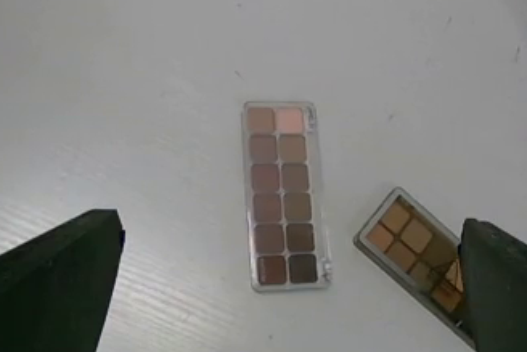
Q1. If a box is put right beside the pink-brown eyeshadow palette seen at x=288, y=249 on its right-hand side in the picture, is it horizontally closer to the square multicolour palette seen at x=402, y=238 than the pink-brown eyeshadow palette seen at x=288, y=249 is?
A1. Yes.

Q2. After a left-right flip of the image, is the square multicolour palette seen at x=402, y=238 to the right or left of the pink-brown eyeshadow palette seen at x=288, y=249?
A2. Left.

